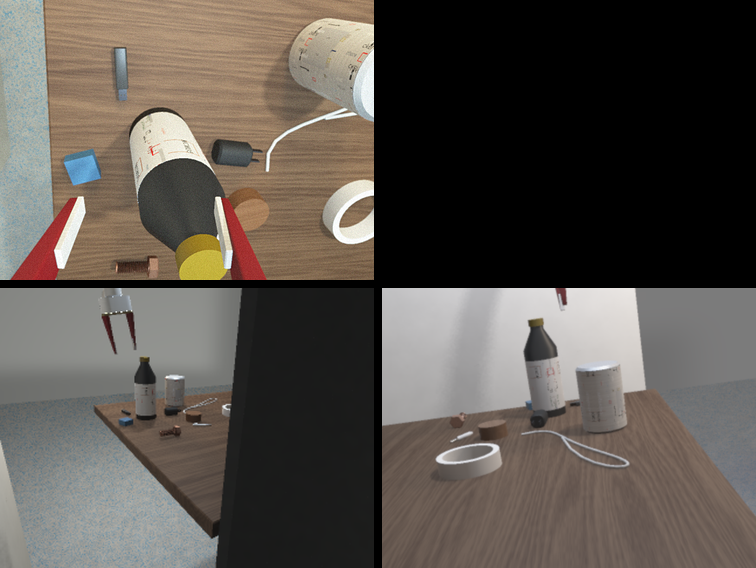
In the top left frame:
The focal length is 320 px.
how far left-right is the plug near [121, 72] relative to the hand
Close to 0.039 m to the left.
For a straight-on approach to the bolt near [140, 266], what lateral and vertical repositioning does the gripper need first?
About 0.033 m to the left and 0.238 m down.
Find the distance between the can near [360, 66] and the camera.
Approximately 0.244 m.
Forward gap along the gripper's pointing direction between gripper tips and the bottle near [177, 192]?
Still 0.060 m.
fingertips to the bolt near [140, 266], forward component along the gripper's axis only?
Still 0.183 m.
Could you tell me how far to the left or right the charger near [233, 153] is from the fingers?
Just about 0.077 m to the right.
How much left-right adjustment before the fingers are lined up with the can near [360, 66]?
Around 0.154 m to the right.
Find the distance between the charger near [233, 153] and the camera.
Roughly 0.353 m.
